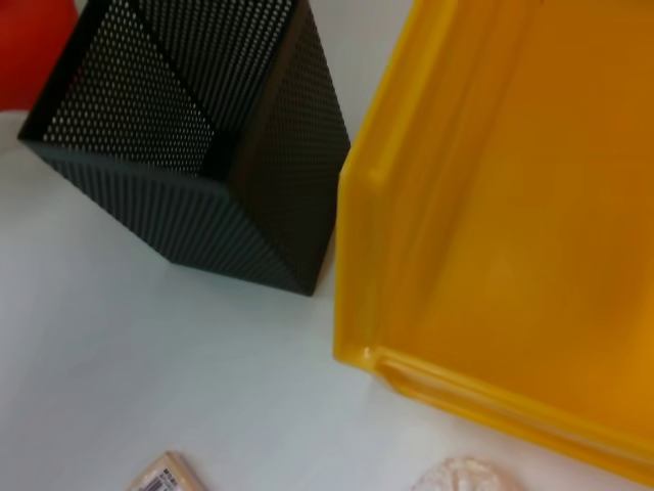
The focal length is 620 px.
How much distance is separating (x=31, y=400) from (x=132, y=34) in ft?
0.528

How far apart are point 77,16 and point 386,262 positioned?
0.212 metres

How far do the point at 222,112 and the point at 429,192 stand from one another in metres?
0.116

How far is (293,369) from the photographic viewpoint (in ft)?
0.834

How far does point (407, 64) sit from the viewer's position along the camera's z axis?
159 mm

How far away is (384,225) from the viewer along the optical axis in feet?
0.536

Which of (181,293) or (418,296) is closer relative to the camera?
(418,296)

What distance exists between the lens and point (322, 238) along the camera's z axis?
259 mm

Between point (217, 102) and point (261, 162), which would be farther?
point (217, 102)

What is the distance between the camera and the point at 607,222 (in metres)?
0.253

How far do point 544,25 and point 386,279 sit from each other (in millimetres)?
179

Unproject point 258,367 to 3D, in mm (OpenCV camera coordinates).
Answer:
(-31, 50, 257)

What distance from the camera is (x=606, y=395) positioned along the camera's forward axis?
23.0 cm

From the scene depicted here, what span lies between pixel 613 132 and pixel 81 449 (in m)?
0.260

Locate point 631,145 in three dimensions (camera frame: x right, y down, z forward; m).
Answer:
(0.126, -0.043, 0.264)

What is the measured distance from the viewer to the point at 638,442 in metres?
0.176

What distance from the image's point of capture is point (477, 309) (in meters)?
0.249

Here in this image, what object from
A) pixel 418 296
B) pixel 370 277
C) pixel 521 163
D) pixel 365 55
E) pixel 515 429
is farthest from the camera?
pixel 365 55

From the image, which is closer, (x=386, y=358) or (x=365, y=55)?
(x=386, y=358)

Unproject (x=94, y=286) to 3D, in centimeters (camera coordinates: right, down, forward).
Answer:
(-10.9, 1.8, 28.5)

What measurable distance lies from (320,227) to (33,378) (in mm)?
144

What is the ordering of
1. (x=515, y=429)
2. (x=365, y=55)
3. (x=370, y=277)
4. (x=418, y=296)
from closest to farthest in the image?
(x=370, y=277), (x=515, y=429), (x=418, y=296), (x=365, y=55)

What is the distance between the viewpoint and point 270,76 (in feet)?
0.589
